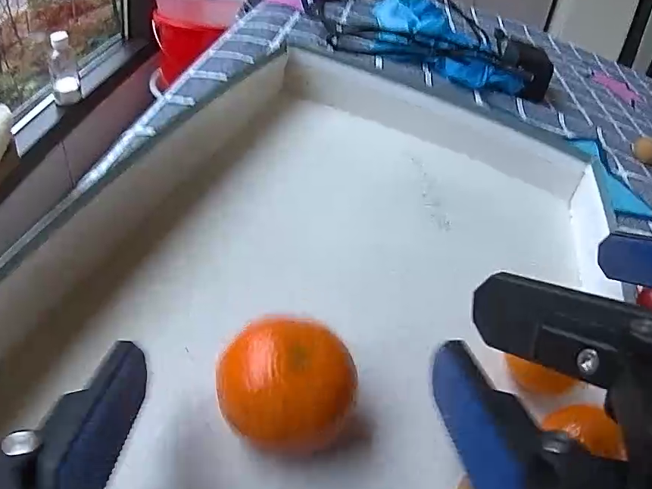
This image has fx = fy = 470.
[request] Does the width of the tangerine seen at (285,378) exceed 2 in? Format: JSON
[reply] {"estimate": false}
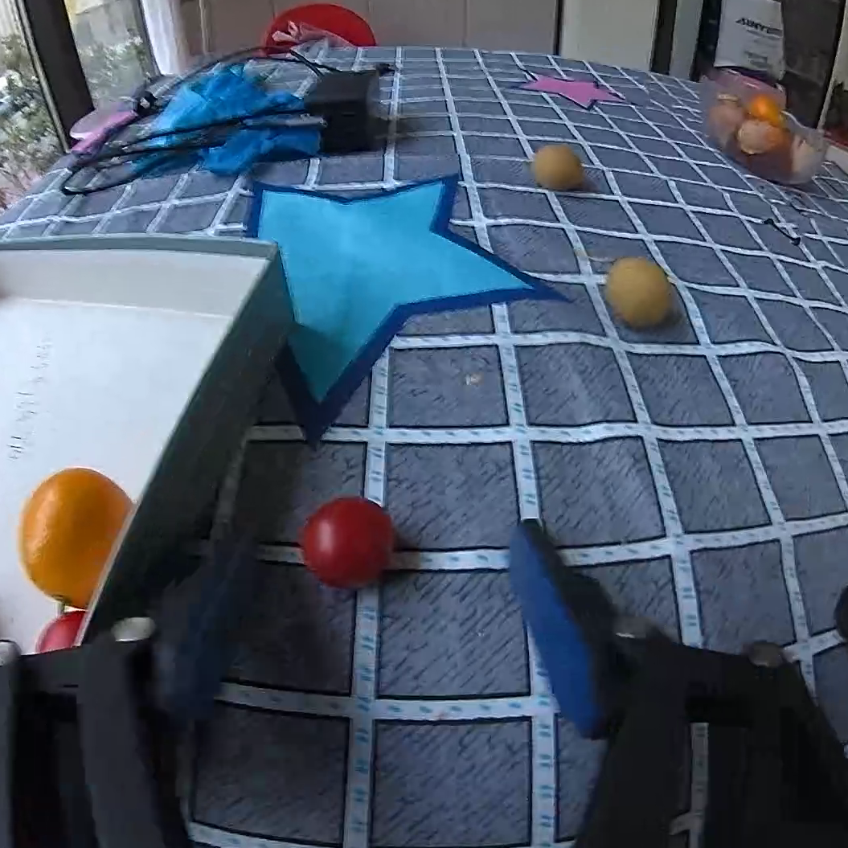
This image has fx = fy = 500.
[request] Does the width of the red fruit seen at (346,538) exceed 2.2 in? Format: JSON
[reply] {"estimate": false}
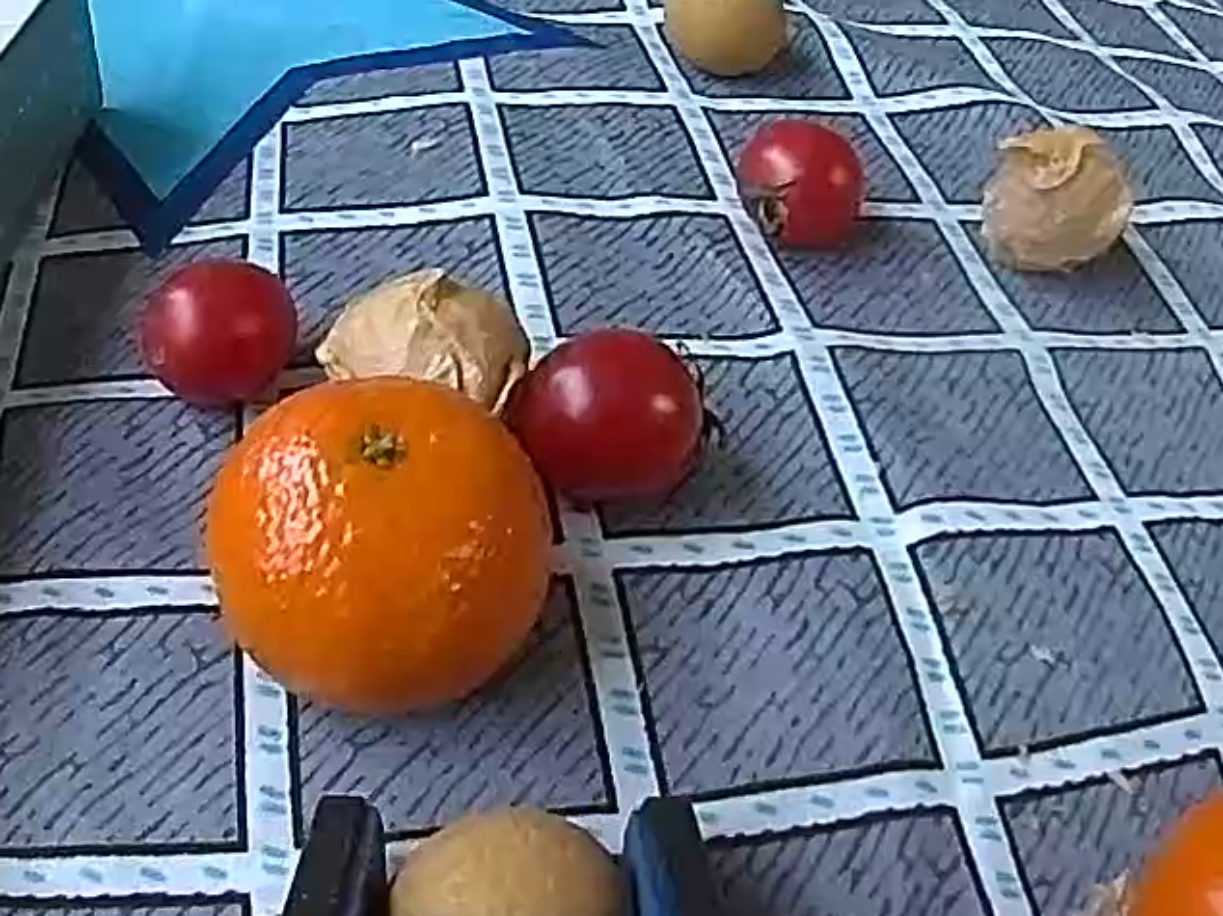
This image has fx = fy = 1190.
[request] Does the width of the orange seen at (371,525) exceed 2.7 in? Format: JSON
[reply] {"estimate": false}
